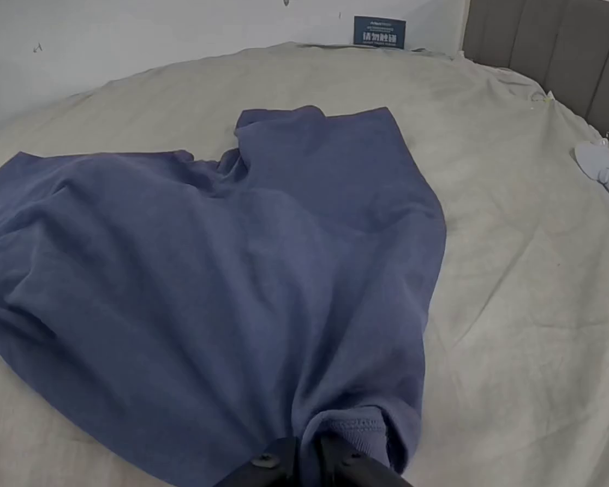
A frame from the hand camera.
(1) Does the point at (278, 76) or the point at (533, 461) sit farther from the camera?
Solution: The point at (278, 76)
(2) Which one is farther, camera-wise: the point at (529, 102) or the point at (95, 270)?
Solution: The point at (529, 102)
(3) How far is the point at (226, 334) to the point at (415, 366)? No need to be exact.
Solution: 0.10 m
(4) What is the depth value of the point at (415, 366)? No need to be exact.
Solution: 0.13 m
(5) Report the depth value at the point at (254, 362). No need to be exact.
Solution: 0.14 m
